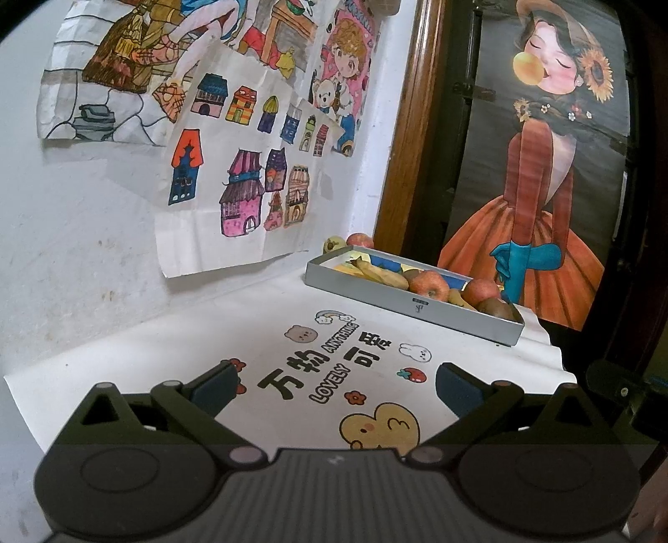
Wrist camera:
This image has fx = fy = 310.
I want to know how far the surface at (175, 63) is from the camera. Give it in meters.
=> Measured from the camera, the surface at (175, 63) is 0.199 m away.
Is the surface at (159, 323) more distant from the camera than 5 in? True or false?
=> True.
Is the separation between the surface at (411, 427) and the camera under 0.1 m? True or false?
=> False.
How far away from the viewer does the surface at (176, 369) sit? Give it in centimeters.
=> Looking through the camera, the surface at (176, 369) is about 22.2 cm away.
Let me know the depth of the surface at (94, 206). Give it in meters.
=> The surface at (94, 206) lies at roughly 0.189 m from the camera.
